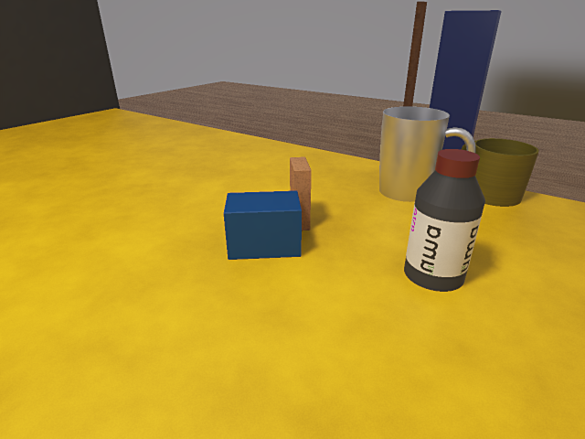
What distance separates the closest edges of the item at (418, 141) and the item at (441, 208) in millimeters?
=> 120 mm
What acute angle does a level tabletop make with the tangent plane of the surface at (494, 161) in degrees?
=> 89 degrees
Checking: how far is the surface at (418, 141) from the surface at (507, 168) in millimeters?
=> 110 mm
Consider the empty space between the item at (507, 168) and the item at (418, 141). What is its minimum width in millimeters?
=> 10 mm
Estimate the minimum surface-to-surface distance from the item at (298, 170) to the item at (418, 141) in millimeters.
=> 111 mm
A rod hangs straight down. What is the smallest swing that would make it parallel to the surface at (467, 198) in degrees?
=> 31 degrees
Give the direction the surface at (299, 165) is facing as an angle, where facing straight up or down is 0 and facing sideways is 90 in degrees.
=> 1 degree
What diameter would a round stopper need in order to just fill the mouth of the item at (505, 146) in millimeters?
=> 66 mm
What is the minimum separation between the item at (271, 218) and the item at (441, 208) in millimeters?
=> 95 mm
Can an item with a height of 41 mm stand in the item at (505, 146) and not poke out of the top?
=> yes
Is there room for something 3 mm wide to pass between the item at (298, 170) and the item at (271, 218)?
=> yes
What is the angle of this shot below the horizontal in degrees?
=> 28 degrees
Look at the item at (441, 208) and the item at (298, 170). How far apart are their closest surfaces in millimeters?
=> 107 mm
